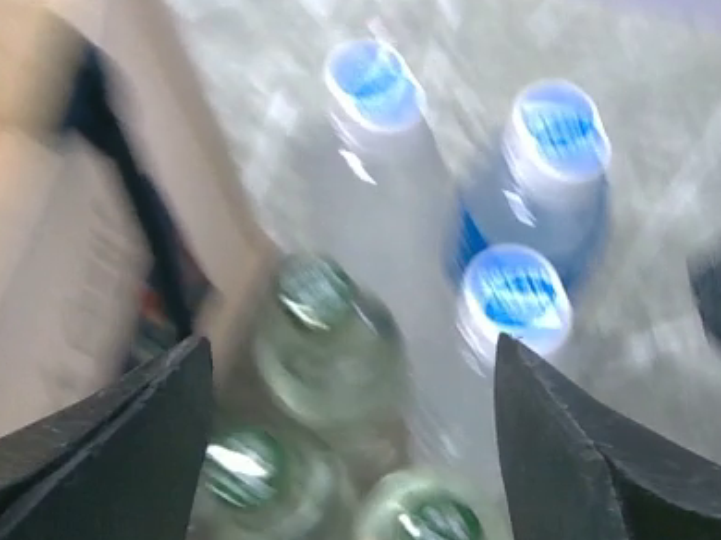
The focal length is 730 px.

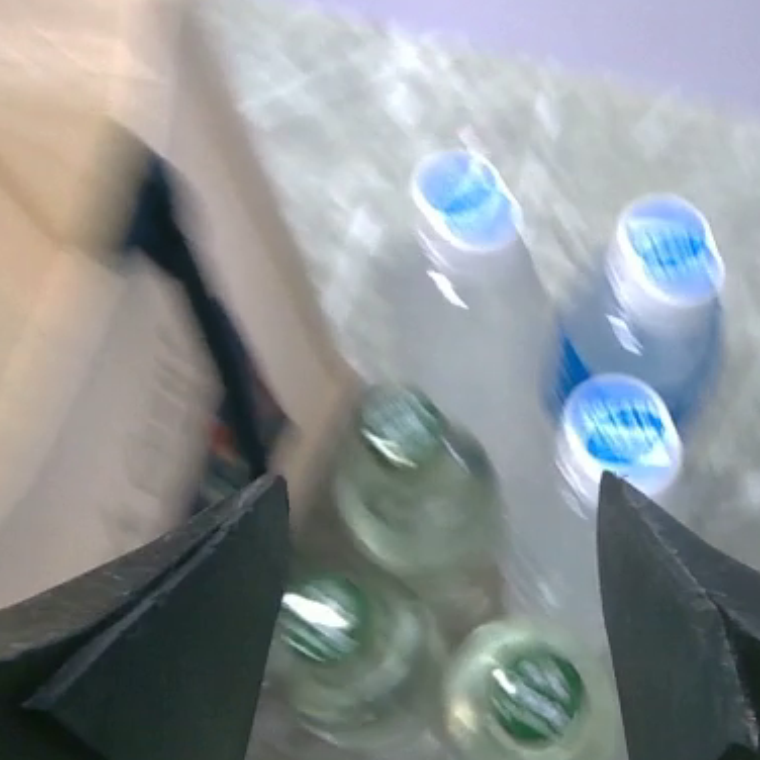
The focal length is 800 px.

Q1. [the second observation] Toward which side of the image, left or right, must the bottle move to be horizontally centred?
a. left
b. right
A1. a.

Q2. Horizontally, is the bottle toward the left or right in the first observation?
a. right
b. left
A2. a.

